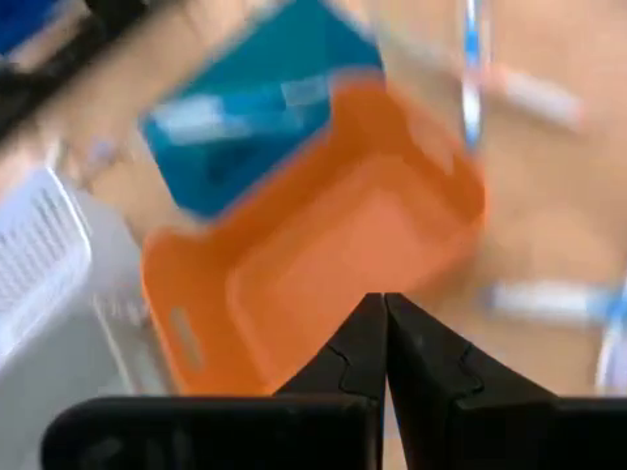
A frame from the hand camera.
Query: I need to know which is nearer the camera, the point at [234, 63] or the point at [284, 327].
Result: That would be the point at [284, 327].
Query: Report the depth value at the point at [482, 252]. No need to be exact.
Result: Roughly 28 cm.
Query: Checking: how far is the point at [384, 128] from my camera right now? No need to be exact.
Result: About 29 cm from the camera.
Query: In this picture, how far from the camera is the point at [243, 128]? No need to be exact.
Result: The point at [243, 128] sits about 34 cm away.
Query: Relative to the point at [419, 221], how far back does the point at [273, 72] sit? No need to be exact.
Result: 9 cm farther.
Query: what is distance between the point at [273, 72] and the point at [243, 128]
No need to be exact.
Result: The distance is about 8 cm.
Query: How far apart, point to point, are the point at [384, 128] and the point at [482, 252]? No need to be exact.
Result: I get 11 cm.
